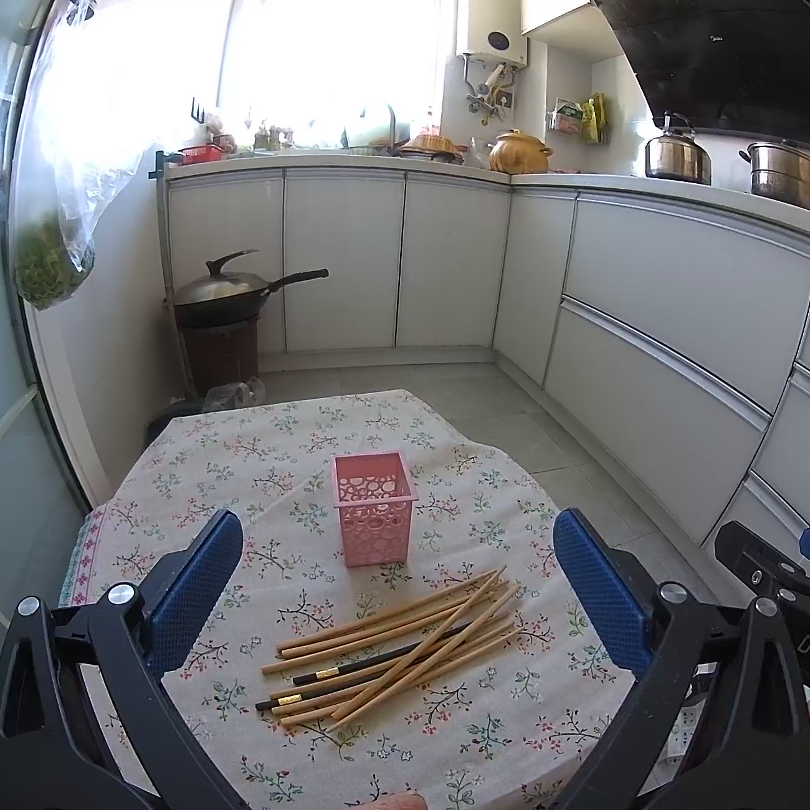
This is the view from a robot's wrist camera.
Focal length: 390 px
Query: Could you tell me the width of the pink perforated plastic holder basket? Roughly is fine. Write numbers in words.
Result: three inches
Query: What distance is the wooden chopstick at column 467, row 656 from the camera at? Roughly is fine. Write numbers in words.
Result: eleven inches
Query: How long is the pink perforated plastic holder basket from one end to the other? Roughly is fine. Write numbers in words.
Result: five inches
